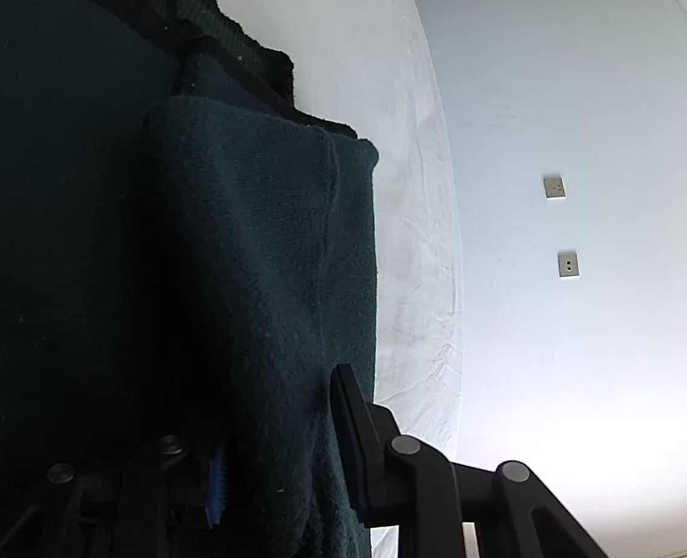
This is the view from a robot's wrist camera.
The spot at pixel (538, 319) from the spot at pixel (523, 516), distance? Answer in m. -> 1.641 m.
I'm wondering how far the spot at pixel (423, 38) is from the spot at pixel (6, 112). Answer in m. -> 1.062 m.
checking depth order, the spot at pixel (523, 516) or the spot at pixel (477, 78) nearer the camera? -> The spot at pixel (523, 516).
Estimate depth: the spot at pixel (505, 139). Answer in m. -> 1.547 m.
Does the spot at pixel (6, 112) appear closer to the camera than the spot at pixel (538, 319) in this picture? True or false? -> True.
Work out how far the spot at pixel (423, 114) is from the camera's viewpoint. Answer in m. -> 0.631 m.
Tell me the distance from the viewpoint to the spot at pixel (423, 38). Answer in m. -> 0.864 m.
